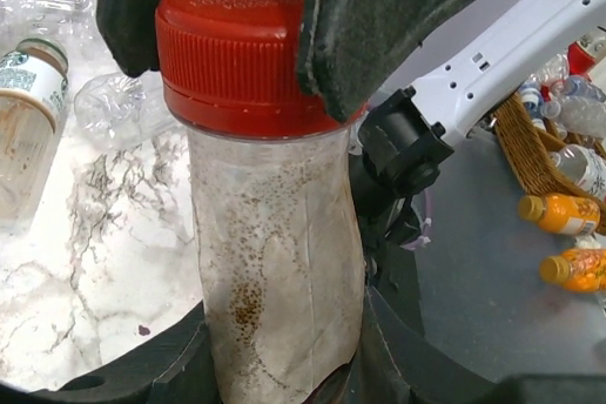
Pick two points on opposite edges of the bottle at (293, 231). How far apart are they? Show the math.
True size ≈ 3.5 cm
Edge pixels: (199, 245), (355, 222)
Size in pixels = √((355 − 199)² + (245 − 222)²) = 158 px
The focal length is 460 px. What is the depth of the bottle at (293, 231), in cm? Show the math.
Distance from the camera = focal length × true size ÷ size in pixels = 460 × 3.5 ÷ 158 = 10.2 cm
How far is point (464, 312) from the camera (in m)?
0.55
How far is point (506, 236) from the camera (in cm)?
69.5
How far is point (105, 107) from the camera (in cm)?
43.5
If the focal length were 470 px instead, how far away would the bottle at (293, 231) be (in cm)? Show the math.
Distance from the camera = focal length × true size ÷ size in pixels = 470 × 3.5 ÷ 158 = 10.4 cm
